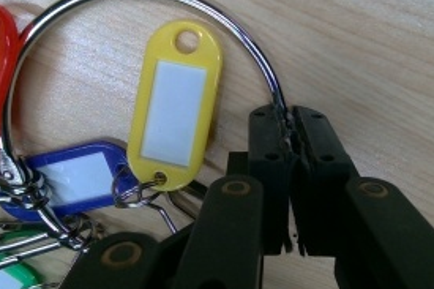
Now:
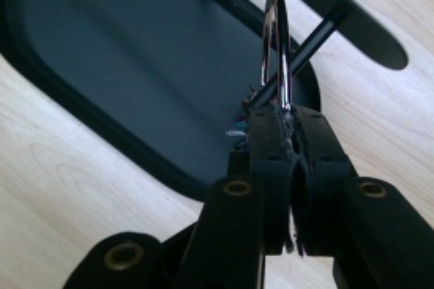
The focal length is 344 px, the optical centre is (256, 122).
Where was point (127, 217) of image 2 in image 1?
out of view
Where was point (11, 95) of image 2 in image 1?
out of view
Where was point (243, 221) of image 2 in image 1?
on the gripper
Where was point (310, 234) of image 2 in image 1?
on the gripper
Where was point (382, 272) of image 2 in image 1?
on the gripper
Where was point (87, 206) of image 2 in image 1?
out of view
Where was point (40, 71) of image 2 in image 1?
out of view
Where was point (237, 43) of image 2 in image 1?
out of view
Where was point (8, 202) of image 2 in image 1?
out of view
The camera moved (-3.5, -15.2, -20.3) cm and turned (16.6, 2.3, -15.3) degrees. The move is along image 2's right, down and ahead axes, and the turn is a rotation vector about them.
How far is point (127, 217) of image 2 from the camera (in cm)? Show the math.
Same point in image 1: out of view, so can't triangulate
Depth by eye ≈ 30.1 cm
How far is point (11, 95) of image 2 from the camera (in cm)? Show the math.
Same point in image 1: out of view, so can't triangulate
Depth by eye ≈ 29.6 cm
